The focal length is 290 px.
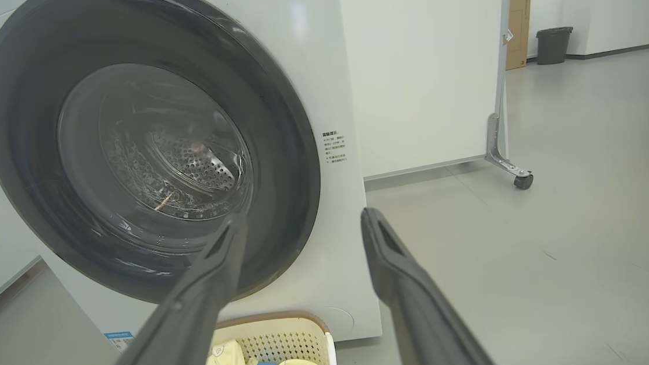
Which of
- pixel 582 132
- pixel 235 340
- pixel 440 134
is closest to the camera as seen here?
pixel 235 340

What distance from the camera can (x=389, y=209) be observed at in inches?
41.88

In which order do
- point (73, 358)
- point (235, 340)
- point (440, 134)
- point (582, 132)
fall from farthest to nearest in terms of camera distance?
point (582, 132) → point (440, 134) → point (73, 358) → point (235, 340)

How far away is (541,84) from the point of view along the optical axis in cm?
216.9

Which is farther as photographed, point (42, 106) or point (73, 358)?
point (73, 358)

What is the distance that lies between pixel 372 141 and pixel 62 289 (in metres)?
1.265

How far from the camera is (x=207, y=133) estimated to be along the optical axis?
41.6cm

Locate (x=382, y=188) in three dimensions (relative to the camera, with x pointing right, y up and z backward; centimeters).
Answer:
(23.7, -2.3, -121.8)

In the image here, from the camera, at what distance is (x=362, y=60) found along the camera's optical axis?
38.33 inches

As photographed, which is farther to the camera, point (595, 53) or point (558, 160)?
point (595, 53)

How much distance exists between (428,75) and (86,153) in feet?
3.274

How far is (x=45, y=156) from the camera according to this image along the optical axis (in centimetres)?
39.2

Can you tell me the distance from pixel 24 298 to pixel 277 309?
1108mm

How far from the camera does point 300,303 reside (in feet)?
1.775

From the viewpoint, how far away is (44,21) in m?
0.298

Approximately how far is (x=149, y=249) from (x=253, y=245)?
0.621 ft

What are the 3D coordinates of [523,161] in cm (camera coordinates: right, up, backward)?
(79.6, 8.5, -120.5)

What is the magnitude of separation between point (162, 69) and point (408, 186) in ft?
3.313

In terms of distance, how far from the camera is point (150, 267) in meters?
0.459

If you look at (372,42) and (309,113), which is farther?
(372,42)

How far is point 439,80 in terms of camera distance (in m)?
1.031

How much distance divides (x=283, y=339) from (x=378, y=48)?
2.907 ft

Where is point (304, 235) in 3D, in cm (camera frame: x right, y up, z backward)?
(-3.0, -7.6, -41.9)
